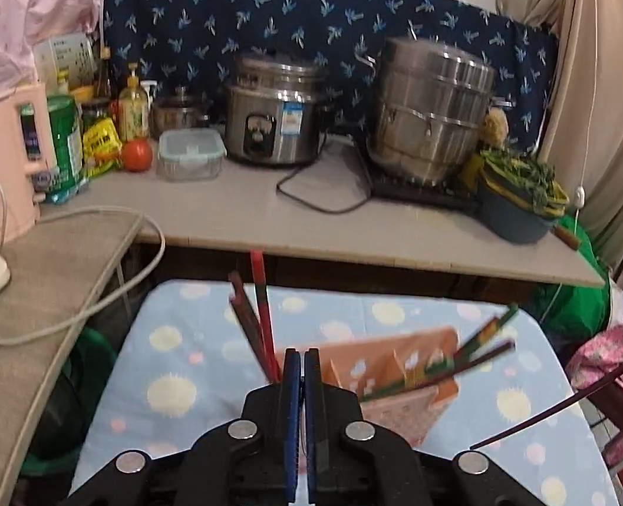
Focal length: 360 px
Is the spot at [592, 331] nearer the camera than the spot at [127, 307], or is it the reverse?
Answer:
the spot at [127, 307]
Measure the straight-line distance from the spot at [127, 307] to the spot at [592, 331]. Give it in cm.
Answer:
125.8 cm
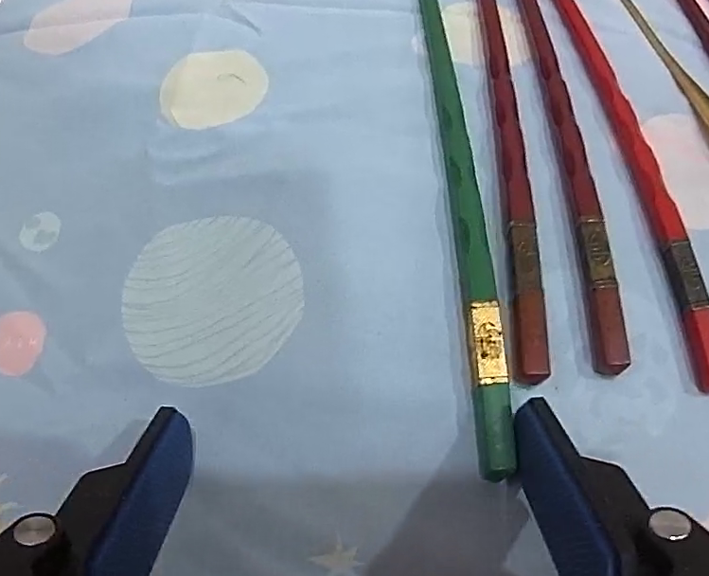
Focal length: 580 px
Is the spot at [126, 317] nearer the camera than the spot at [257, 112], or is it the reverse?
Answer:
the spot at [126, 317]
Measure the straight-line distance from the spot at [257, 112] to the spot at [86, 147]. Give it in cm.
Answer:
5.6 cm
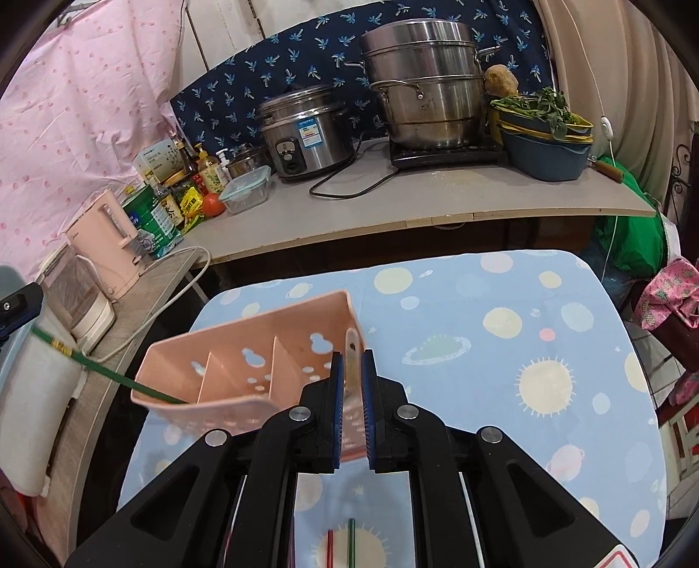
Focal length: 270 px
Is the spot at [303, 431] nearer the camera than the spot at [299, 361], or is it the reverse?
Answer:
the spot at [303, 431]
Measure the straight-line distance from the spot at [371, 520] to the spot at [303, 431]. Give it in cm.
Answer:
18.2 cm
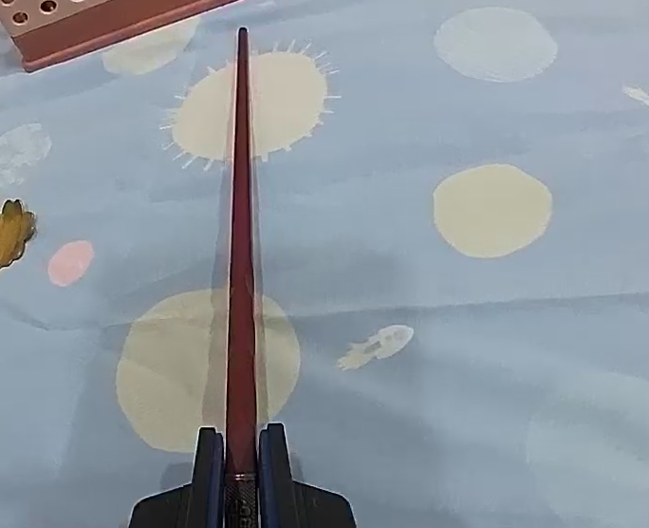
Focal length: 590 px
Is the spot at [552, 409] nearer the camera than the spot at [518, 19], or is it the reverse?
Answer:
the spot at [552, 409]
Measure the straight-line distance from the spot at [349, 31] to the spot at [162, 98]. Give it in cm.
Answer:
8.4 cm
